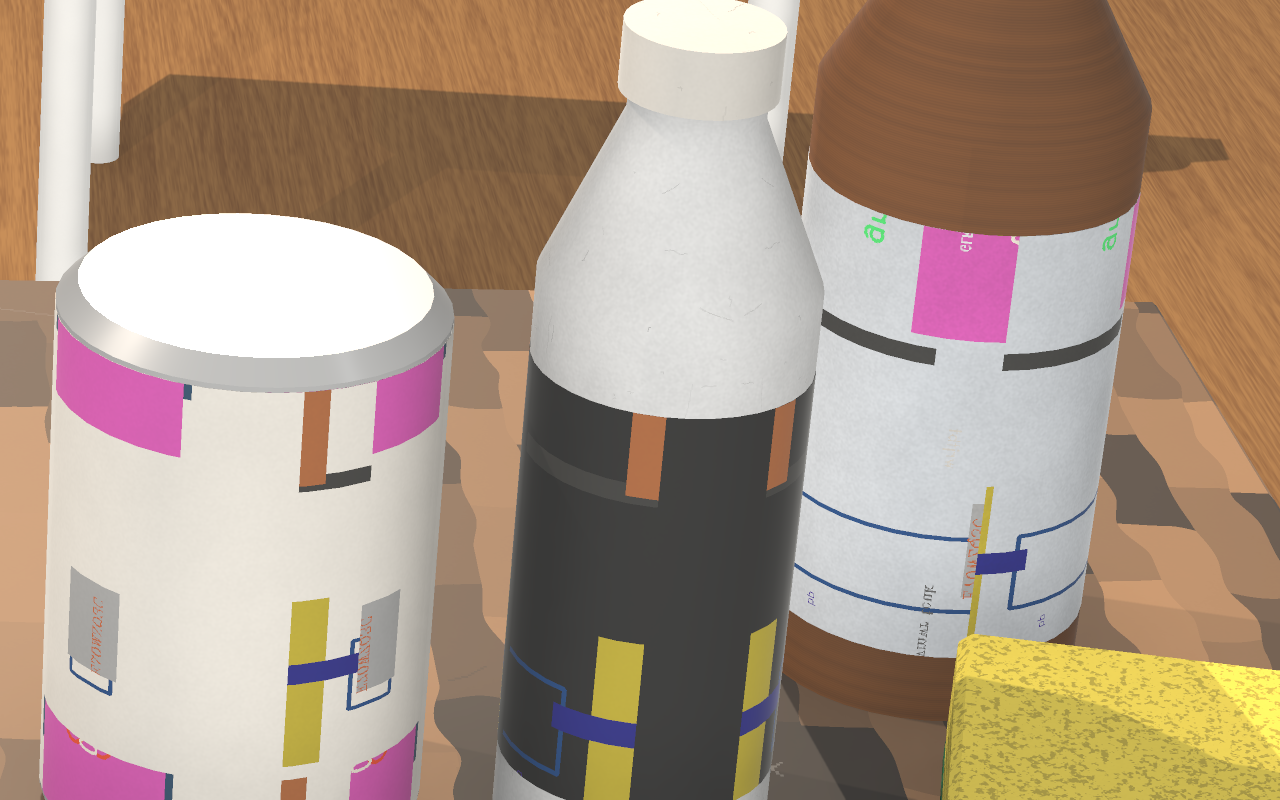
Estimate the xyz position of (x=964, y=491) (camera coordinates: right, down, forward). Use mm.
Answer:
(66, 19, 903)

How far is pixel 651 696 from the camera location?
83.9 centimetres

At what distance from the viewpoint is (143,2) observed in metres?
3.109

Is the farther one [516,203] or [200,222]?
[516,203]

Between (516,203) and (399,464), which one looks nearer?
(399,464)

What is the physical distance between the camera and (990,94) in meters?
0.872

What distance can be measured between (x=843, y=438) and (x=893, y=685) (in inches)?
2.15

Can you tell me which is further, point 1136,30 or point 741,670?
point 1136,30

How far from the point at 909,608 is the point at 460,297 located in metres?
0.222

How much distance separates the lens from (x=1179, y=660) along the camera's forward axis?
895 mm

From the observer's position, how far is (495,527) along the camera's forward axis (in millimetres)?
988

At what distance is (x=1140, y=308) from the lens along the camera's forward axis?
1.131 metres

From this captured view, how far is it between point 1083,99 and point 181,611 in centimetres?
20.7

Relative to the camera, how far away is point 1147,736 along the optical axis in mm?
865

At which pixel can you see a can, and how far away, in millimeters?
(242, 514), 805 millimeters

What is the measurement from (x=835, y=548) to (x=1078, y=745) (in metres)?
0.081

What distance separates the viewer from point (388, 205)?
281.6 cm

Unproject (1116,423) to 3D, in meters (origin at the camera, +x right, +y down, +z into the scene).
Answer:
(0.114, 0.006, 1.067)
